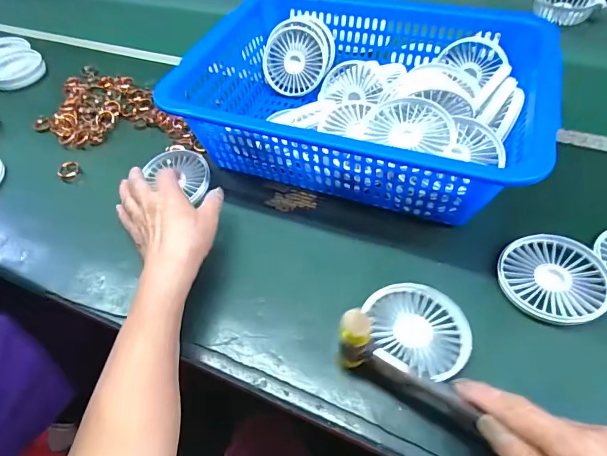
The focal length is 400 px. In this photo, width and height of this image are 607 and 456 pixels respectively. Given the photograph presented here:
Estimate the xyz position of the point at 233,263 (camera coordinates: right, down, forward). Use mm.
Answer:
(-73, 36, 415)

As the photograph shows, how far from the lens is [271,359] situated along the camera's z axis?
353mm

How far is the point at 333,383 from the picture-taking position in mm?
341

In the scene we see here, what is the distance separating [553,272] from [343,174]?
21.0 centimetres

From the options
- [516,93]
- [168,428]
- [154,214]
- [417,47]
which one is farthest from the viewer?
[417,47]

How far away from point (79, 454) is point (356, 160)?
12.80 inches

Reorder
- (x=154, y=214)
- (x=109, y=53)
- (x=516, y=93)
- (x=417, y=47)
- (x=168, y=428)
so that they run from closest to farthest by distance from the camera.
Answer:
(x=168, y=428) → (x=154, y=214) → (x=516, y=93) → (x=417, y=47) → (x=109, y=53)

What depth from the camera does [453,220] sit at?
1.378 feet

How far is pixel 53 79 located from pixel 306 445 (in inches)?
27.74

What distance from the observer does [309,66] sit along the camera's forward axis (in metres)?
0.558

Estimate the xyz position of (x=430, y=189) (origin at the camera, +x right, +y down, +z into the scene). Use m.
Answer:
(0.116, -0.036, 0.382)

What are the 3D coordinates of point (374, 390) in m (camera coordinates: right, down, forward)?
(0.057, 0.133, 0.337)

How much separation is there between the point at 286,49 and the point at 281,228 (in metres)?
0.273

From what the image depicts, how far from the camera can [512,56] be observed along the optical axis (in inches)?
18.24

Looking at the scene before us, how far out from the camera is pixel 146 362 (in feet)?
1.004

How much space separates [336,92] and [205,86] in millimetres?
161

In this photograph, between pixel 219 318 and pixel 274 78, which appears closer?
pixel 219 318

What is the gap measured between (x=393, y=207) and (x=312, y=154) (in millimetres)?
106

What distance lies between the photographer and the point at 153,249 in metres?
0.350

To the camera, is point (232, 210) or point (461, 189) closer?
point (461, 189)

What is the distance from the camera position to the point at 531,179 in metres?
0.334

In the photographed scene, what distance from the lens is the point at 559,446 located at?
0.242 meters

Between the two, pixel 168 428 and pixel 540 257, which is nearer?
pixel 168 428
